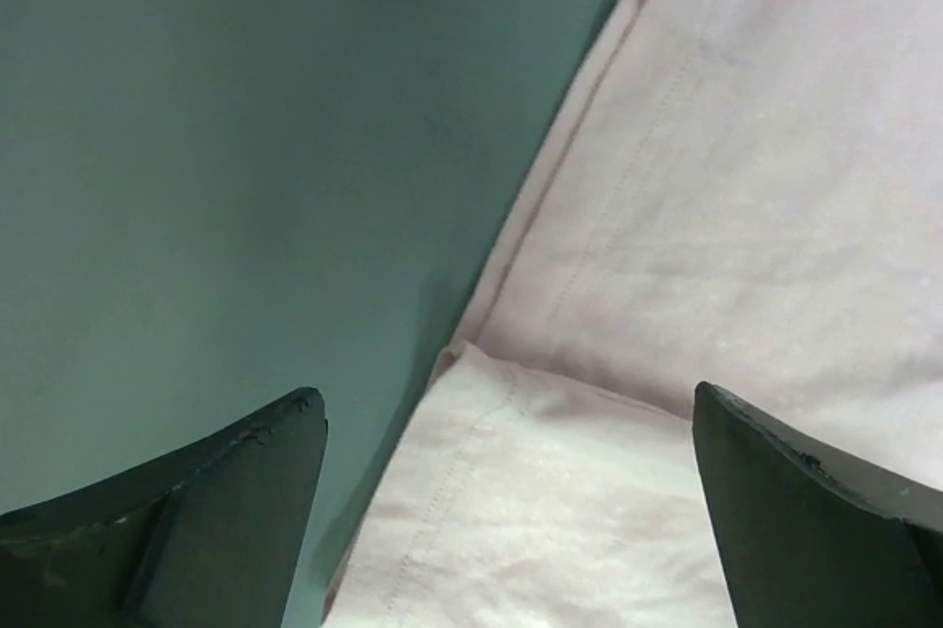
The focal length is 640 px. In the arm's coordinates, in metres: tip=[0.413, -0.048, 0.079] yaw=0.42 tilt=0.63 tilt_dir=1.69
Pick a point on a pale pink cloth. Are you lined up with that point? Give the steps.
Pale pink cloth: pixel (762, 210)
Spot straight below the gripper: (474, 342)
Offset right in the image ≈ 0.096 m
Offset up in the image ≈ 0.037 m
Image right, in the arm's axes = (cos(yaw), sin(yaw)) = (cos(0.42), sin(0.42)) = (0.913, 0.408)
Image up, in the arm's axes = (-sin(yaw), cos(yaw)) = (-0.408, 0.913)
Move = offset right × image right + offset up × image up = 0.096 × (0.913, 0.408) + 0.037 × (-0.408, 0.913) = (0.073, 0.073) m
Target = tip + move = (0.413, -0.048) + (0.073, 0.073) = (0.486, 0.025) m
Length of the move = √(0.073² + 0.073²) = 0.103 m
Lined up (within 0.02 m)? 0.103 ≥ 0.02, so no
